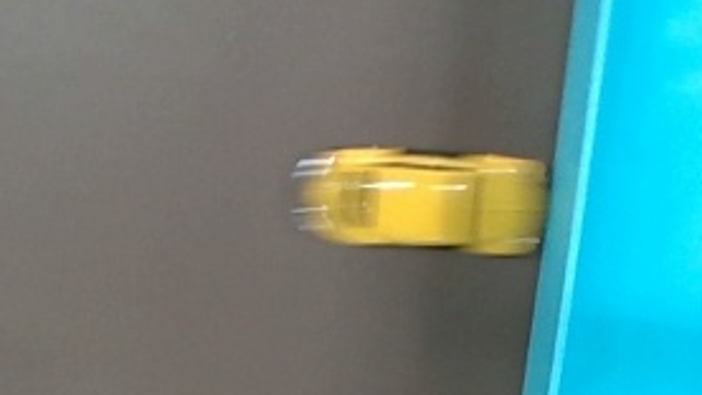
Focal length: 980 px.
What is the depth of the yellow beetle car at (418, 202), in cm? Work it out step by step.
Actual size ≈ 4.4 cm
Opposite edges: (415, 246), (422, 152)
Size in the image = √((422 - 415)² + (246 - 152)²) = 94 px
Depth = focal length × actual size / size in the image = 980 × 4.4 / 94 = 45.9 cm
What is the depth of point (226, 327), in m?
0.496
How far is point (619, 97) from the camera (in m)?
0.473
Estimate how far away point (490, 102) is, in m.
0.474
